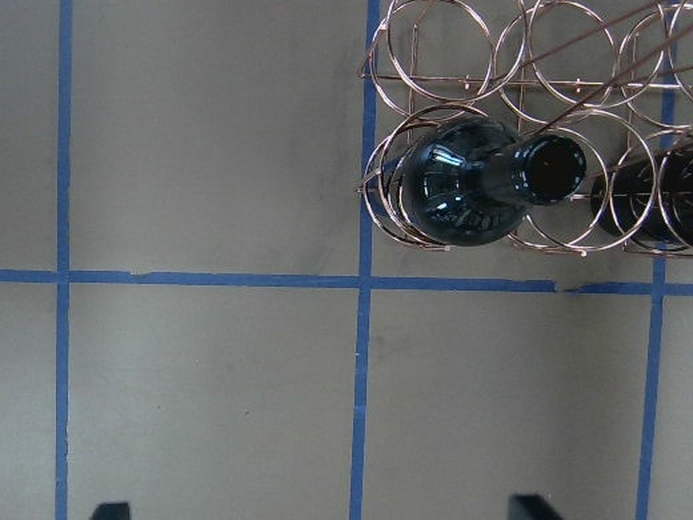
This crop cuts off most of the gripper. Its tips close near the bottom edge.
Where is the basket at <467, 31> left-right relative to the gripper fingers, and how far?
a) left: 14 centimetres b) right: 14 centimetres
b) right: 14 centimetres

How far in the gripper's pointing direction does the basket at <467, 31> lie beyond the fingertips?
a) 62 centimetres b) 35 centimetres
b) 35 centimetres

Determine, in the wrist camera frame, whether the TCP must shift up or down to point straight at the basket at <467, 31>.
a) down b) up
b) up

